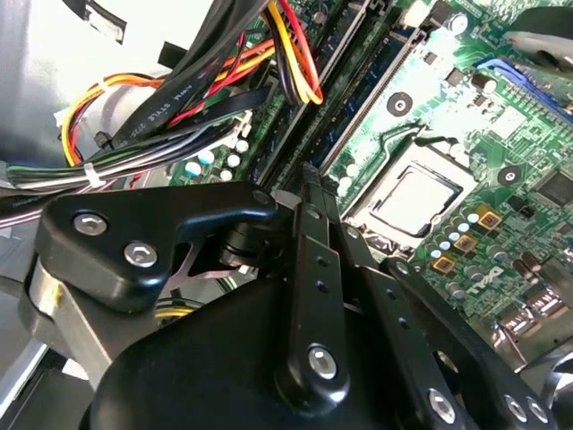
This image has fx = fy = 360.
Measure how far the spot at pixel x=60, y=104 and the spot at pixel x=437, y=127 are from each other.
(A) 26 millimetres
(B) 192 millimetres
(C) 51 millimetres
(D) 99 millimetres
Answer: B
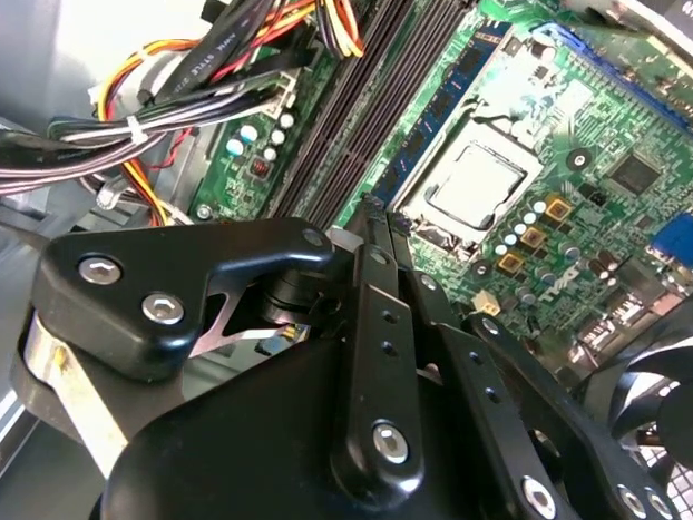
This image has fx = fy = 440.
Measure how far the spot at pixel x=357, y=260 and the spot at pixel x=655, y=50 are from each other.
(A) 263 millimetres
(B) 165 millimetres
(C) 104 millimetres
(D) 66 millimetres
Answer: C
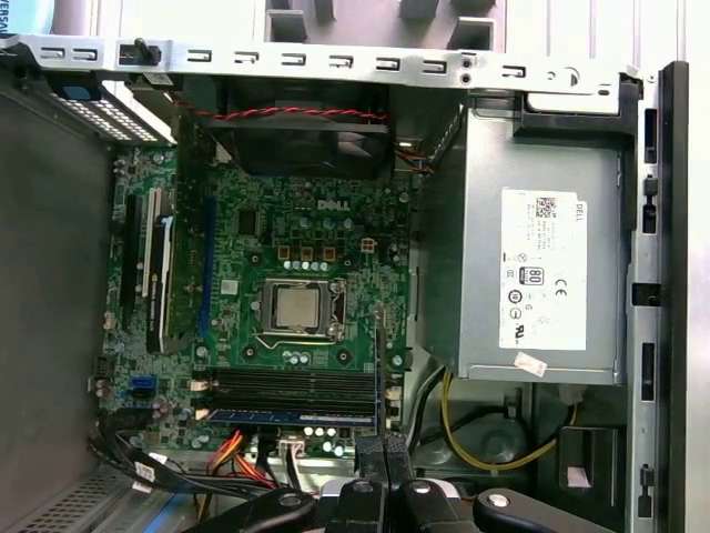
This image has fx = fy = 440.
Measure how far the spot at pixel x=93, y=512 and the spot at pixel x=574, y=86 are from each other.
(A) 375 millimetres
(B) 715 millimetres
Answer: A
